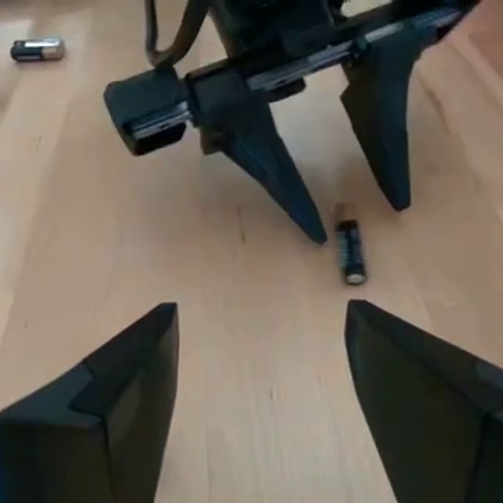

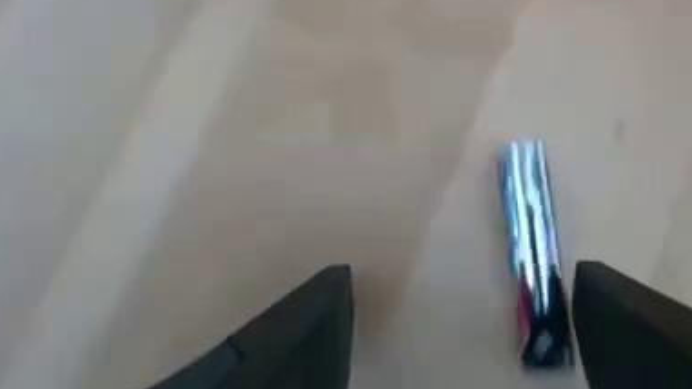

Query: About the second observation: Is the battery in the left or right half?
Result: right
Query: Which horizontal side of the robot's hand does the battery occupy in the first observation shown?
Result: left
